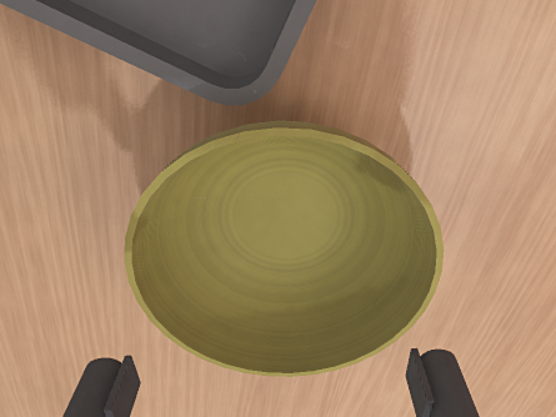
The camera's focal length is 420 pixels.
> Of the bowl located at column 284, row 250 and the spot at column 385, row 56, is the latter farther from the camera?
no
> What is the depth value of the spot at column 417, row 279? Roughly is fine. Tell me briefly.
Estimated at 0.20 meters.
> What's the distance to the spot at column 209, row 348 from the camera position? Roughly is fine. Tell me briefly.
About 0.22 meters from the camera.
> How far away does the spot at column 364, row 25 sit from the point where this was shot? Roughly is fine. Answer in a sentence.
It's 0.18 meters away.
> Give an estimate of the distance between the bowl located at column 284, row 250 and the spot at column 209, row 348. Roughly is fine. Tell me briefly.
roughly 0.06 meters
> Give me the direct distance from the spot at column 385, row 56 to the spot at column 417, row 279. Roughly is fine. Tell me briefly.
Roughly 0.10 meters in a straight line.
> What's the depth of the spot at column 225, row 73 in this frame? Roughly is fine. Tell me briefly.
Estimated at 0.19 meters.
